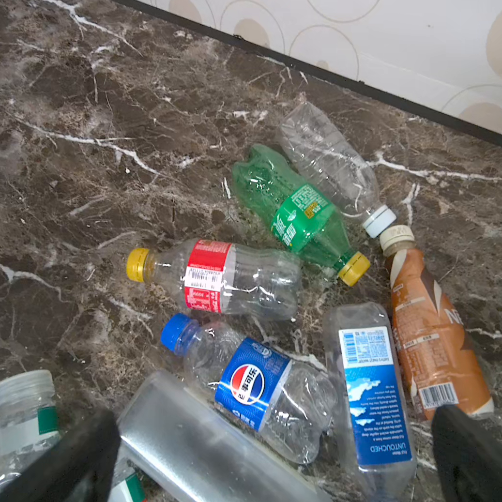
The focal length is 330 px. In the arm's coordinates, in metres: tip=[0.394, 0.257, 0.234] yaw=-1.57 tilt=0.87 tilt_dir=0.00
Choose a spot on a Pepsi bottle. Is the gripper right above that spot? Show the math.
Pepsi bottle: at (267, 389)
Spot straight below the gripper: (273, 402)
Gap right in the image ~ -0.005 m
Gap up in the image ~ 0.008 m
Image right, in the arm's axes = (cos(yaw), sin(yaw)) = (cos(-1.57), sin(-1.57)) = (0.001, -1.000)
Image up, in the arm's axes = (-sin(yaw), cos(yaw)) = (1.000, 0.001)
Move = gap right * image right + gap up * image up = -0.005 * (0.001, -1.000) + 0.008 * (1.000, 0.001) = (0.008, 0.005) m
New position = tip + move = (0.394, 0.257) + (0.008, 0.005) = (0.402, 0.262) m
Distance to move = sqrt(0.008**2 + 0.005**2) = 0.009 m
Lined up (within 0.02 m)? 0.009 < 0.02, so yes
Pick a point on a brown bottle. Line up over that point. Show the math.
Brown bottle: at (438, 361)
Spot straight below the gripper: (273, 402)
Gap right in the image ~ 0.130 m
Gap up in the image ~ 0.026 m
Image right, in the arm's axes = (cos(yaw), sin(yaw)) = (cos(-1.57), sin(-1.57)) = (0.001, -1.000)
Image up, in the arm's axes = (-sin(yaw), cos(yaw)) = (1.000, 0.001)
Move = gap right * image right + gap up * image up = 0.130 * (0.001, -1.000) + 0.026 * (1.000, 0.001) = (0.026, -0.130) m
New position = tip + move = (0.394, 0.257) + (0.026, -0.130) = (0.420, 0.127) m
Distance to move = sqrt(0.026**2 + (-0.130)**2) = 0.133 m
Lined up before moving (within 0.02 m)? 0.133 >= 0.02, so no
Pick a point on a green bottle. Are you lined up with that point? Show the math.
Green bottle: at (299, 214)
Spot straight below the gripper: (273, 402)
Gap right in the image ~ 0.025 m
Gap up in the image ~ 0.146 m
Image right, in the arm's axes = (cos(yaw), sin(yaw)) = (cos(-1.57), sin(-1.57)) = (0.001, -1.000)
Image up, in the arm's axes = (-sin(yaw), cos(yaw)) = (1.000, 0.001)
Move = gap right * image right + gap up * image up = 0.025 * (0.001, -1.000) + 0.146 * (1.000, 0.001) = (0.146, -0.025) m
New position = tip + move = (0.394, 0.257) + (0.146, -0.025) = (0.540, 0.232) m
Distance to move = sqrt(0.146**2 + (-0.025)**2) = 0.148 m
Lined up (within 0.02 m)? 0.148 >= 0.02, so no
